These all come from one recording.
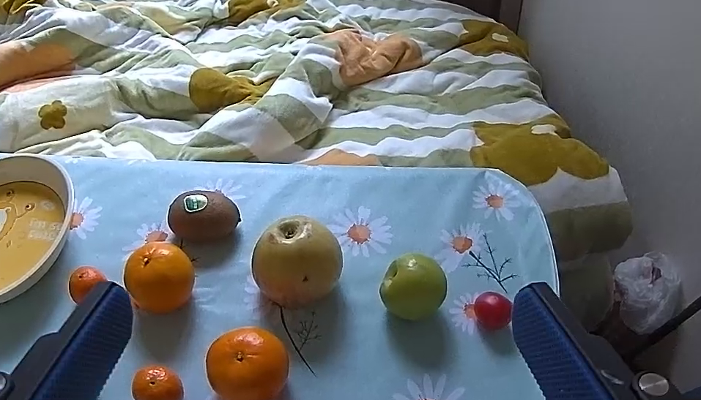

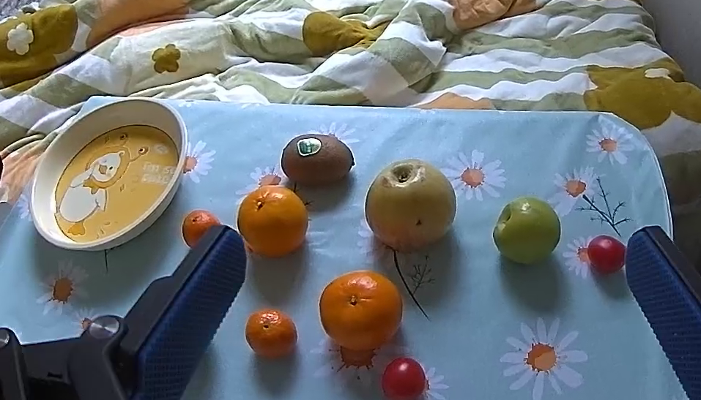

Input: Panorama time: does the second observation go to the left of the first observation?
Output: yes
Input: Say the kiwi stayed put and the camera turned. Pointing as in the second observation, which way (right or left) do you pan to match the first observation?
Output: right
